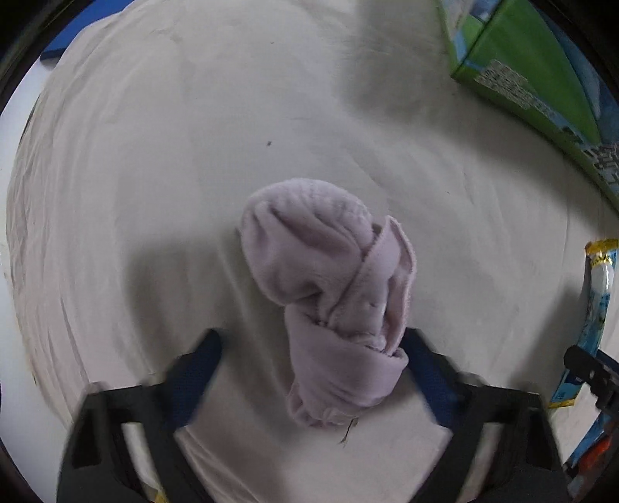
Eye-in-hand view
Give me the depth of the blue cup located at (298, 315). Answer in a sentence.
This image doesn't seem to have a blue cup in it.
Is the white sheet located at (155, 155) located more distant from the camera compared to pixel (289, 272)?
yes
Taking depth into account, what's the distance between the rolled lilac cloth located at (325, 279) and pixel (450, 111)? Tell me briefly.
Straight line: 10.9 cm.
